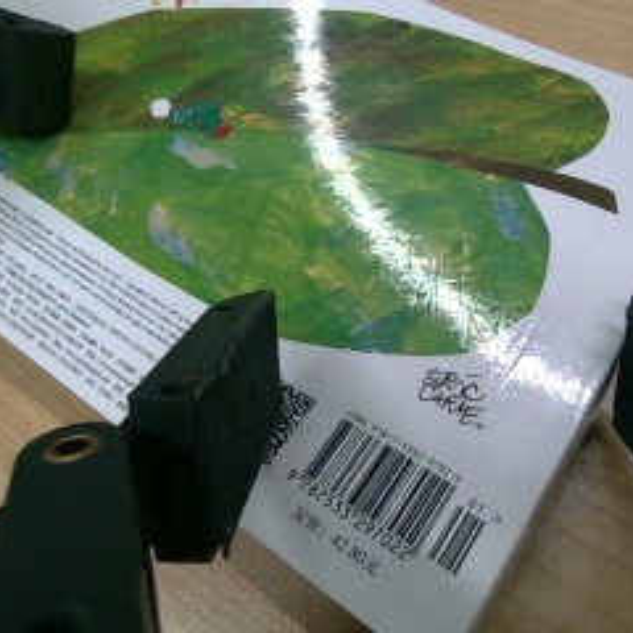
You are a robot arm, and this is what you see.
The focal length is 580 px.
**Using a camera frame where z increases straight out from the lens, is the z value of the book seen at (352, 154) smaller than that of the barcode seen at (389, 489)? Return JSON.**
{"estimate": "no"}

**With view-space z negative in front of the camera, would the barcode seen at (389, 489) or the book seen at (352, 154) have a z of smaller magnitude? Answer the book seen at (352, 154) or the barcode seen at (389, 489). Return JSON.**
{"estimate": "the barcode"}

